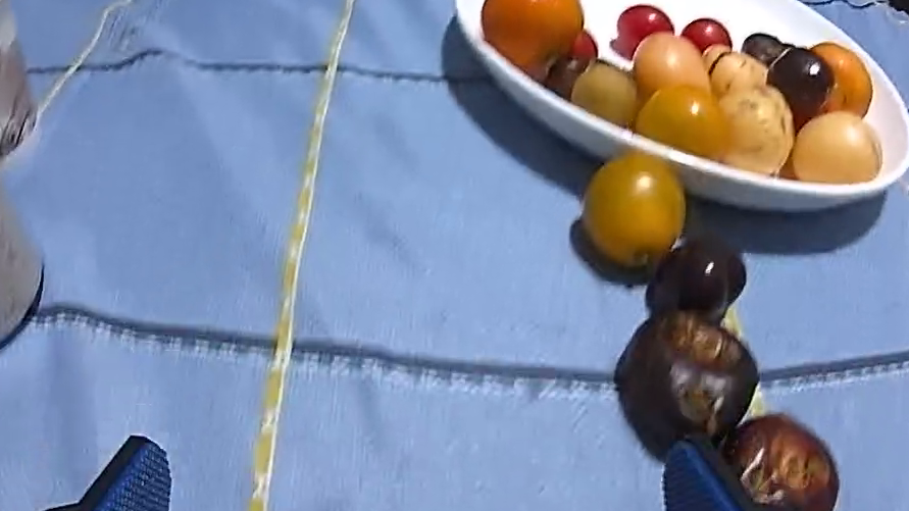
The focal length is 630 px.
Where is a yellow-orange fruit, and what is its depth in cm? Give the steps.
Pixel: (633, 208)
Opposite edges: (590, 181), (677, 239)
Apparent span = √((677 - 590)² + (239 - 181)²) = 105 px
Physical span ≈ 3.7 cm
Distance from the camera = focal length · physical span / apparent span = 630 · 3.7 / 105 = 22.2 cm
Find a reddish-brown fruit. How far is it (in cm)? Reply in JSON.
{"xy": [781, 467], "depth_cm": 15.0}
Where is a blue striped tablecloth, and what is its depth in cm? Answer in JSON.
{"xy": [424, 232], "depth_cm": 23.2}
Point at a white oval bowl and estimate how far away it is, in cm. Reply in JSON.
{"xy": [895, 132], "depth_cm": 25.3}
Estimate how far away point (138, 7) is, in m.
0.360
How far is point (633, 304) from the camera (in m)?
0.212
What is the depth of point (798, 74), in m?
0.229
